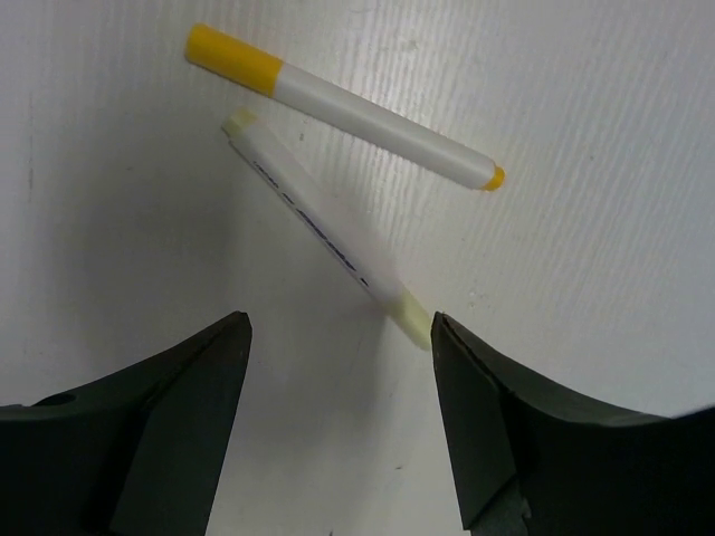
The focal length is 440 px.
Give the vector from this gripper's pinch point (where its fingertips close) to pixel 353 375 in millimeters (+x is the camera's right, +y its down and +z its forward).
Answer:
(4, 29, 47)

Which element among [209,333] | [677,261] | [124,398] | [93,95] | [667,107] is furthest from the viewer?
[677,261]

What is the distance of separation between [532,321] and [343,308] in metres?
0.088

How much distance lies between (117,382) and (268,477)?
143 mm

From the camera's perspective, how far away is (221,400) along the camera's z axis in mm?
121

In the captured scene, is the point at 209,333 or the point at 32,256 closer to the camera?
the point at 209,333

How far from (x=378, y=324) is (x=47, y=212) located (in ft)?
0.438

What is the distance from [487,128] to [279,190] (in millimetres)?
84

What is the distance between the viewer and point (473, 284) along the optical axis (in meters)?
0.191

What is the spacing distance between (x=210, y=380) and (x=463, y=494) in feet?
0.227

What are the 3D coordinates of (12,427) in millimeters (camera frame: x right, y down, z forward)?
(-38, 17, 48)

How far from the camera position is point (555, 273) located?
7.67 inches

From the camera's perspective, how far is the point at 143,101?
151 millimetres

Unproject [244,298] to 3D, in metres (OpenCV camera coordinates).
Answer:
(-0.046, 0.010, 0.178)

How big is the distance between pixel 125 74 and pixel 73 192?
4.6 cm

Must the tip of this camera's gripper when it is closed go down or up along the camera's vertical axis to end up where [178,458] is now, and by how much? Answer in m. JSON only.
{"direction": "down", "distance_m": 0.022}

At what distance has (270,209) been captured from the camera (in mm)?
168

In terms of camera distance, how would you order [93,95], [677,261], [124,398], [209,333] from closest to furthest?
[124,398] → [209,333] → [93,95] → [677,261]

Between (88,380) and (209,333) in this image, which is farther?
(88,380)

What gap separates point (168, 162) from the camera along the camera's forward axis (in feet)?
0.518

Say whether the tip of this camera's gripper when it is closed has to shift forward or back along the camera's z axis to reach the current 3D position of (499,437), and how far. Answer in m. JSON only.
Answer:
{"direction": "back", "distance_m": 0.069}

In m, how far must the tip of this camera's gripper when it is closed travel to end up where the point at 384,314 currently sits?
0.043

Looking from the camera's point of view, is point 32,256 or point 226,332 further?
point 32,256

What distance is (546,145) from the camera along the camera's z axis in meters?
0.176

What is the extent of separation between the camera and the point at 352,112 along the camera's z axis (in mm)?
160

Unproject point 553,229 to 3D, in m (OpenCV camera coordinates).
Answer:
(0.085, -0.020, 0.188)

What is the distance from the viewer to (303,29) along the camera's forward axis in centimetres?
15.1
